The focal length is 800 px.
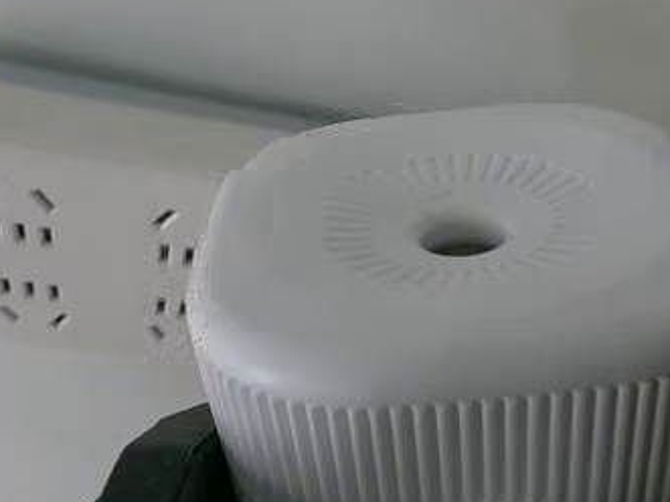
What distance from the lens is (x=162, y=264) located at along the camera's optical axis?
220mm

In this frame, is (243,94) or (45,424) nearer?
(243,94)

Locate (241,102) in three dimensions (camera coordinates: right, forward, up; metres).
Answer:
(-0.024, 0.219, 0.039)

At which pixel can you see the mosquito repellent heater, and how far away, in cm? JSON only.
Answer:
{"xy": [476, 373], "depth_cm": 6.5}

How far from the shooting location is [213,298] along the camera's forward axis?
0.08 m

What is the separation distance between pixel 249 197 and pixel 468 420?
0.132 feet

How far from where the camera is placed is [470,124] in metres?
0.10

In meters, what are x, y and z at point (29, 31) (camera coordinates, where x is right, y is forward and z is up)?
(-0.075, 0.208, 0.054)

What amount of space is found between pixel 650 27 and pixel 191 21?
114 mm

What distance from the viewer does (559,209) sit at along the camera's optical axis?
83mm

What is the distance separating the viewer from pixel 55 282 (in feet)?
0.75

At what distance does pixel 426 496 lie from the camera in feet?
0.23

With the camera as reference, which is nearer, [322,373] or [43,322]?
[322,373]

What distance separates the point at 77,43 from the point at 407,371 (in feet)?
0.56

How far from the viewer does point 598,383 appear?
0.07 metres

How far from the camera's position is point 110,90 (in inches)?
7.87

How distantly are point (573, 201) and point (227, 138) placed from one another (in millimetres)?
124

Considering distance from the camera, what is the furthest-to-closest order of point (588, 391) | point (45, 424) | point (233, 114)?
point (45, 424), point (233, 114), point (588, 391)
